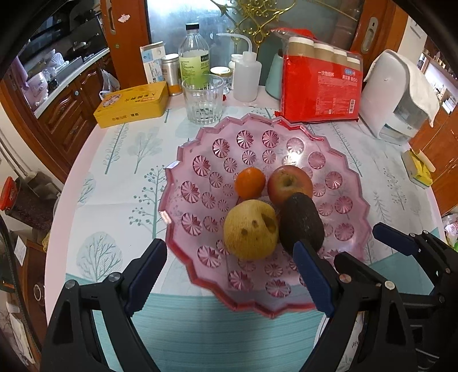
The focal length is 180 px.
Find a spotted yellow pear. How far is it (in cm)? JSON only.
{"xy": [250, 230], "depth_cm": 16.8}
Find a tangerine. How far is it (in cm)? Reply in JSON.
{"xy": [250, 183], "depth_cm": 23.3}
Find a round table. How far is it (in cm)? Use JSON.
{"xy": [114, 177], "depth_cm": 27.4}
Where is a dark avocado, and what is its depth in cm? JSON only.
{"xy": [300, 225], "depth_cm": 17.7}
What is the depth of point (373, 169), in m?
0.321
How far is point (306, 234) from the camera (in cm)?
17.6
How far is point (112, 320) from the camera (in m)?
0.043
